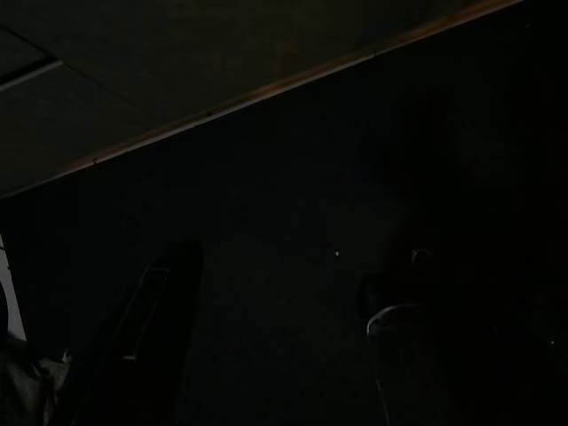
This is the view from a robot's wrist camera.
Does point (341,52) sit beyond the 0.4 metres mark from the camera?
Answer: Yes.
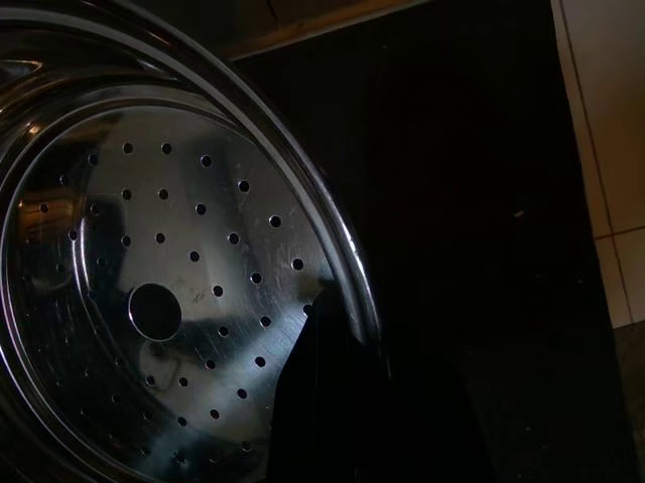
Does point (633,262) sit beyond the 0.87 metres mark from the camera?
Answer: No.
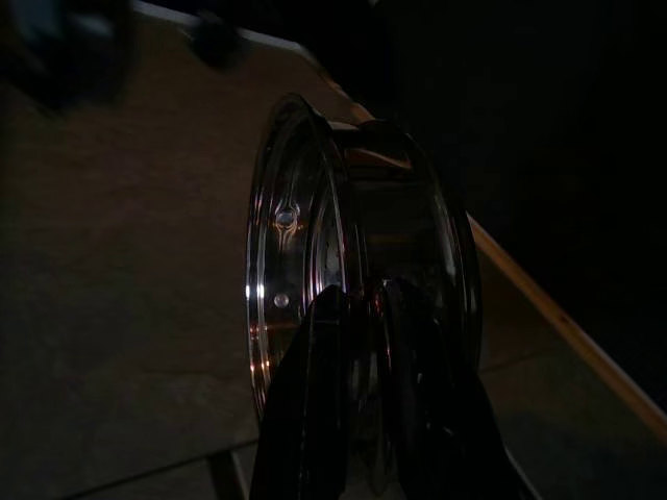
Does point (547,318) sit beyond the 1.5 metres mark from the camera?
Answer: No.
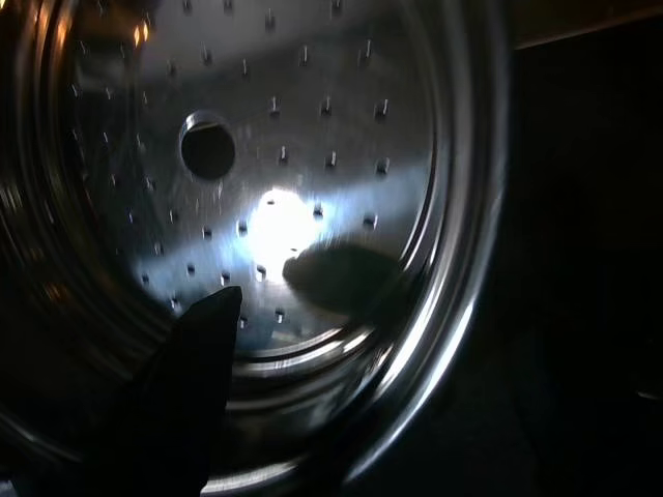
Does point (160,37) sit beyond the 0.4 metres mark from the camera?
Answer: No.
